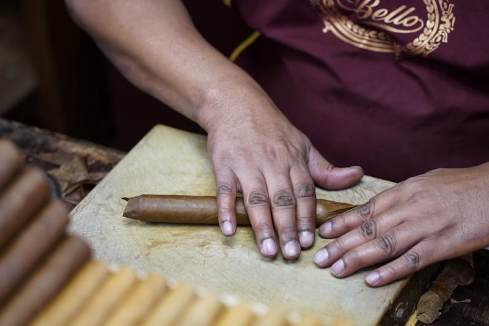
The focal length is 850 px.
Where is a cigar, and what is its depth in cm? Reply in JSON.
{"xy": [206, 209], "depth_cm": 79.1}
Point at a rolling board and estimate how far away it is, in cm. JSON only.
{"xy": [222, 252], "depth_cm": 77.9}
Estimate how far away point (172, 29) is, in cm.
93.0
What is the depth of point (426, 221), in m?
0.76
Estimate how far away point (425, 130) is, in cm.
92.0
